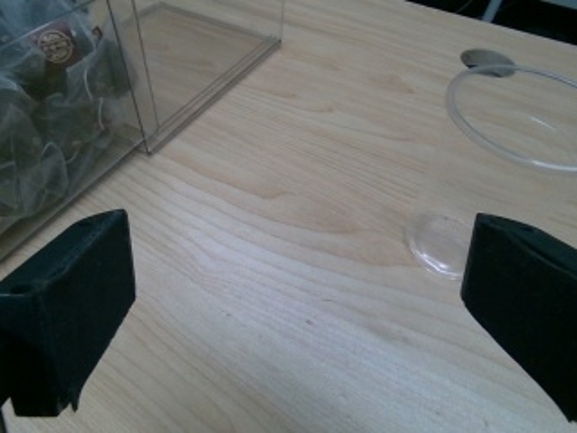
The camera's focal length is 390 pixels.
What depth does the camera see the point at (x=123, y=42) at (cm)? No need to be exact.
about 21 cm
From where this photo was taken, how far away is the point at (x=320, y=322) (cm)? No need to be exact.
about 20 cm
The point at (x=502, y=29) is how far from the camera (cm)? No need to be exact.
about 42 cm
